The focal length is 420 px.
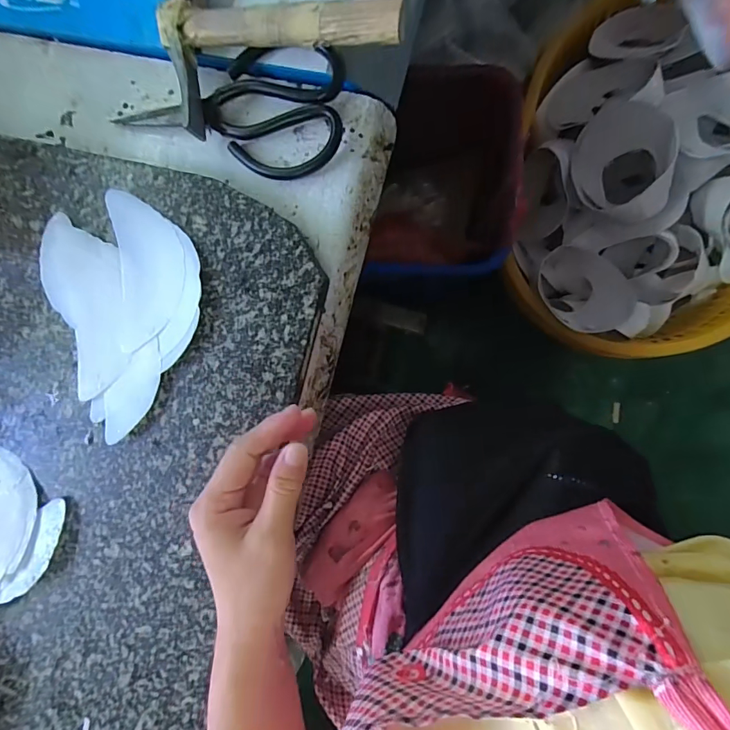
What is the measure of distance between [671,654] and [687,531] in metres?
1.075

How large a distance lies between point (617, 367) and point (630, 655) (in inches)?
36.61

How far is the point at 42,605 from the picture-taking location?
0.335m

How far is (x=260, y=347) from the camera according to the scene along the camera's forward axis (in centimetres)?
31.0

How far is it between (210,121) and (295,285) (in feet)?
0.488

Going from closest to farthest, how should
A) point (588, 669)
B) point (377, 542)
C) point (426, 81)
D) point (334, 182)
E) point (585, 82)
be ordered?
point (588, 669) → point (334, 182) → point (377, 542) → point (585, 82) → point (426, 81)

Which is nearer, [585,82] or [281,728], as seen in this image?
[281,728]

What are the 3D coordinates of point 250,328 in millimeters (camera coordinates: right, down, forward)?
(-84, -27, 310)

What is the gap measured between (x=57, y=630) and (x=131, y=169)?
14.44 inches

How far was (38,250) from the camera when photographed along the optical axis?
0.328 m

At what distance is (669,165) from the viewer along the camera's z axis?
581 mm

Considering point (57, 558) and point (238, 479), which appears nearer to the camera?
point (238, 479)

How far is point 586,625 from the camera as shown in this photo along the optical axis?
16.7 cm

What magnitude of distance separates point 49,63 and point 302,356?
0.334 metres

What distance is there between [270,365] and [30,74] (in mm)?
329

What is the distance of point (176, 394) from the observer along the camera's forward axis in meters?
0.318

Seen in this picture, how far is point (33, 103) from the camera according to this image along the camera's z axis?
0.357m

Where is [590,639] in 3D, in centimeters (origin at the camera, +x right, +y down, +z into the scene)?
(8.7, 10.5, 16.1)

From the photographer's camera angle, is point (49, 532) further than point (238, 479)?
Yes

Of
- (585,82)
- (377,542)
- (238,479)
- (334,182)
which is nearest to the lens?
(238,479)

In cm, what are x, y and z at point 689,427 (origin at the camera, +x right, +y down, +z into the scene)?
(75.7, 14.6, 97.8)

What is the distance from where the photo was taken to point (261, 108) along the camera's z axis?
1.076ft

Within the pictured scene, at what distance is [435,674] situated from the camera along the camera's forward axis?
0.644 ft
